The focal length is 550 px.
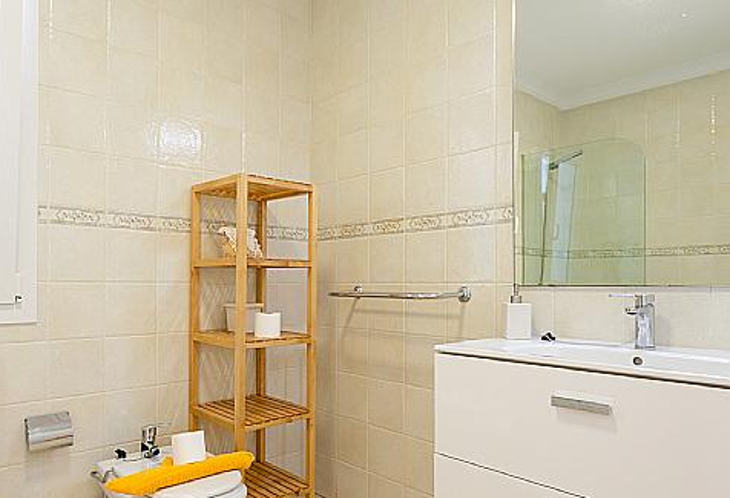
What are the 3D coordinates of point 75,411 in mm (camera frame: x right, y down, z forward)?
(-1053, 592, 1886)

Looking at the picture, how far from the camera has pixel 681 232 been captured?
1.65 metres

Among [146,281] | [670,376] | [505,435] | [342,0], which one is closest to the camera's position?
[670,376]

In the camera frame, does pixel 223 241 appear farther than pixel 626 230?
Yes

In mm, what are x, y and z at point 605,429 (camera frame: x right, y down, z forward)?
(522, 400, 1262)

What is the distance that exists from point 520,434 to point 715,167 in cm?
89

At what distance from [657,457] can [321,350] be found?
169 centimetres

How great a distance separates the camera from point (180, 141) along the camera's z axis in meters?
2.26

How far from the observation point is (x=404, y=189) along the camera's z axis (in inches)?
92.1

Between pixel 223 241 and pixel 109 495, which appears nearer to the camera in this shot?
pixel 109 495

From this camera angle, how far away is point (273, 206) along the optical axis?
2.60 meters

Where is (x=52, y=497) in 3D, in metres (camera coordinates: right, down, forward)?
(-1.11, 0.88, 1.81)

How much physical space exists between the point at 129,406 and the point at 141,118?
3.71ft

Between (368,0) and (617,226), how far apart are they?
1.49m

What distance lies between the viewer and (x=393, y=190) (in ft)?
7.82

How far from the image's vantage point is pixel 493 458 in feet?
4.76

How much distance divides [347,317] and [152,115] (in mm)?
1210

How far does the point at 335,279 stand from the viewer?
2635 millimetres

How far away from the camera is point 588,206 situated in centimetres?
185

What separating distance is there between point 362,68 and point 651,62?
119cm

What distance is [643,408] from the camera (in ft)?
3.96

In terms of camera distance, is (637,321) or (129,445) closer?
(637,321)

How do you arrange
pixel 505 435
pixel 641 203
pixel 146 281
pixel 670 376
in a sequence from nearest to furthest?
pixel 670 376 → pixel 505 435 → pixel 641 203 → pixel 146 281
